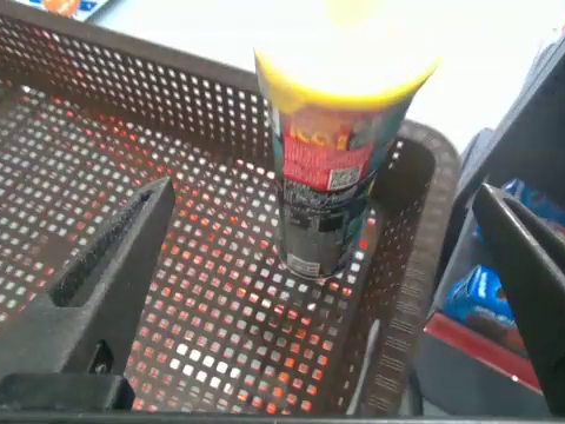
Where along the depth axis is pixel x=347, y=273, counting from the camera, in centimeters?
approx. 33.6 centimeters
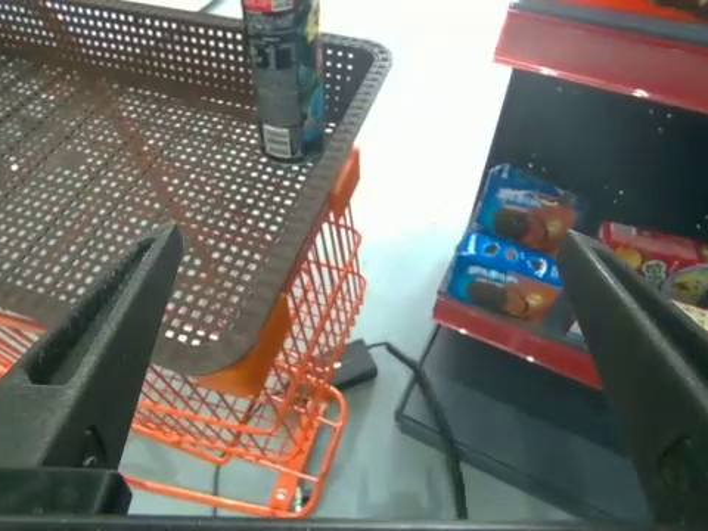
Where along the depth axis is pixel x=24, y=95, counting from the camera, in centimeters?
approx. 52.6 centimeters
